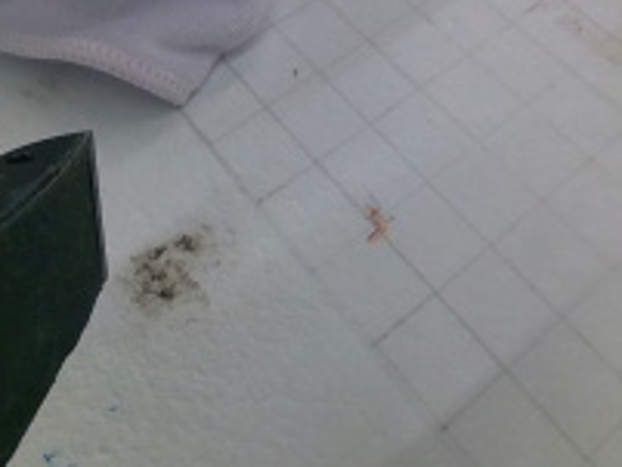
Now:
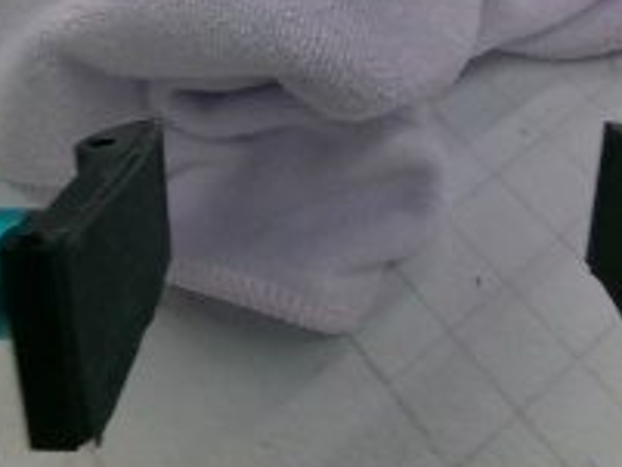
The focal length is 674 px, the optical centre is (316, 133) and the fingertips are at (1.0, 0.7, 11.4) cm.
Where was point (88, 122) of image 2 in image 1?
out of view
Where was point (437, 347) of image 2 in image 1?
[254, 118]
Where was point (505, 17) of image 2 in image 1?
out of view
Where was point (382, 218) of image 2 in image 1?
[207, 5]
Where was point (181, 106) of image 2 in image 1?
out of view
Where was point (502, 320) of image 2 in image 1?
[312, 97]
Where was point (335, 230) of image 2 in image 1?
[168, 11]
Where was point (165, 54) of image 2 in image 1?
out of view
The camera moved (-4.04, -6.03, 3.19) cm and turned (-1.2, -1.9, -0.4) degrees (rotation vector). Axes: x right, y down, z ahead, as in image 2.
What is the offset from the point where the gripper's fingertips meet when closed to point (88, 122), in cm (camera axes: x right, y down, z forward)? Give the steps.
Same point in image 1: out of view, so can't triangulate
Depth: about 13.9 cm
Right of the camera = (x - centre x) * depth / focal length = (88 - 316) * 13.9 / 674 = -4.7 cm
Down from the camera = (y - centre y) * depth / focal length = (122 - 133) * 13.9 / 674 = -0.2 cm
Offset = (right, down, depth) - fingertips = (-4.7, -0.2, 13.9) - (1.0, 0.7, 11.4) = (-5.7, -0.9, 2.5) cm
Would the fingertips close on that exact spot? no
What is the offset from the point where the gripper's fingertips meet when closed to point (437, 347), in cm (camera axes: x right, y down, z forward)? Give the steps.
Same point in image 1: (254, 118)
Lens distortion: small
Corrected for the turn = (254, 118) rotated by (1.2, 1.9, 0.4) degrees = (277, 104)
Disparity in y = 104 - 347 = -243 px
Pixels from centre = 104 - 133 = -29 px
Depth = (focal length * move down - pixels from centre * move ahead) / disparity = (674 * (-6.03) - (-29) * 3.19) / (-243) = (-4064.22 - (-92.51)) / (-243) = -3971.71 / (-243) = 16.3 cm
Right of the camera = (x - centre x) * depth / focal length = (437 - 316) * 16.3 / 674 = 2.9 cm
Down from the camera = (y - centre y) * depth / focal length = (347 - 133) * 16.3 / 674 = 5.2 cm
Offset = (right, down, depth) - fingertips = (2.9, 5.2, 16.3) - (1.0, 0.7, 11.4) = (1.9, 4.5, 4.9) cm
Would the fingertips close on that exact spot? no
